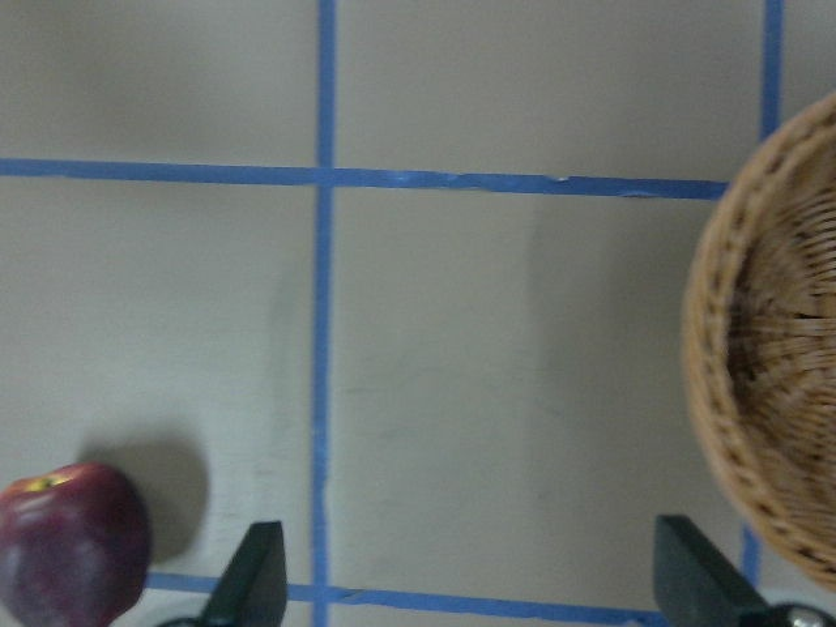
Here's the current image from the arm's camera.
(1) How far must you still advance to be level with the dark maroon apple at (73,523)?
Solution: Something like 0.158 m.
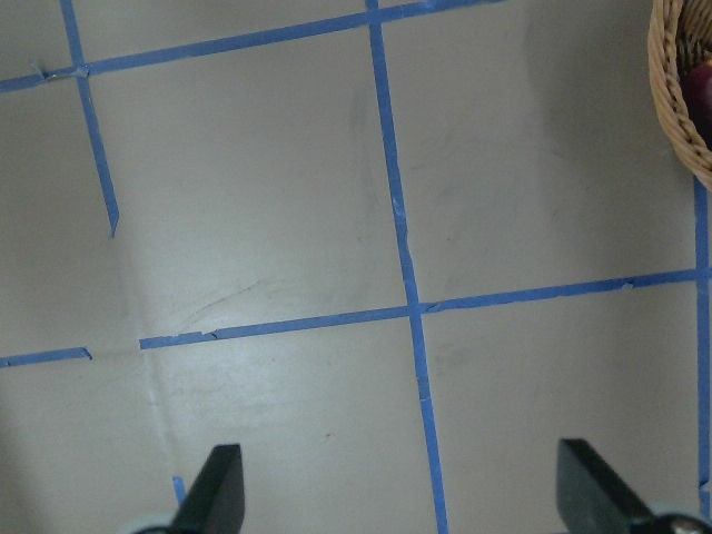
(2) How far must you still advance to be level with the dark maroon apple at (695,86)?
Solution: Something like 0.219 m.
